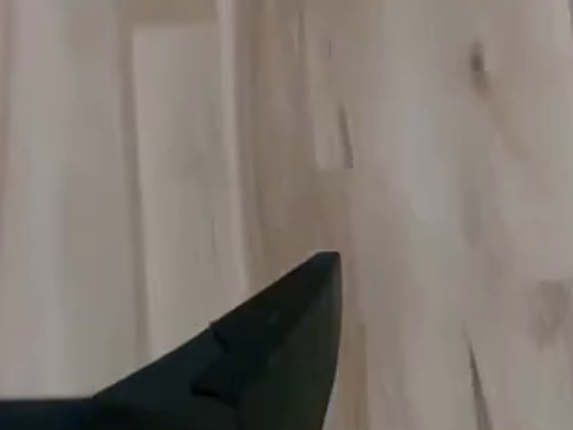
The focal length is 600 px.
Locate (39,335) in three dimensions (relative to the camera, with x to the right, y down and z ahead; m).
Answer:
(-0.115, 0.057, 0.320)

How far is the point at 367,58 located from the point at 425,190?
72mm

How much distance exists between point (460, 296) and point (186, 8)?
198 millimetres

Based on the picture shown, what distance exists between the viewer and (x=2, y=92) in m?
0.330

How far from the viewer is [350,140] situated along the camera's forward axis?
0.966 feet

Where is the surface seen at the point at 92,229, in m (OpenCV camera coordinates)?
(-0.092, 0.006, 0.317)

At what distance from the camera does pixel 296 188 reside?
299 mm

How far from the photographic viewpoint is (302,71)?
301mm

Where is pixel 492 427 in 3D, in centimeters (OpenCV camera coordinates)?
(9.6, 10.0, 27.6)

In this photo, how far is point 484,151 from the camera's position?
0.282 metres

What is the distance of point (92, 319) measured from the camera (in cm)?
31.5

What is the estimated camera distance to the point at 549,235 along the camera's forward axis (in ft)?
0.899

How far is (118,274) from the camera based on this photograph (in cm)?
31.4

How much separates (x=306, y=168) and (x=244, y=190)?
0.104 ft

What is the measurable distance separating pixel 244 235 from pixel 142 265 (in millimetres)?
51

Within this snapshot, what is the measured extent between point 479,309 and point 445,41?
0.132 meters

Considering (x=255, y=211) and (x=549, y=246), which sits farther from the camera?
(x=255, y=211)

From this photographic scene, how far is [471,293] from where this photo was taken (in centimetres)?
28.0

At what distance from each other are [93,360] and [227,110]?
0.135 metres

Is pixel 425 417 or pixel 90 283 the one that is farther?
pixel 90 283

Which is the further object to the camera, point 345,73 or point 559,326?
point 345,73
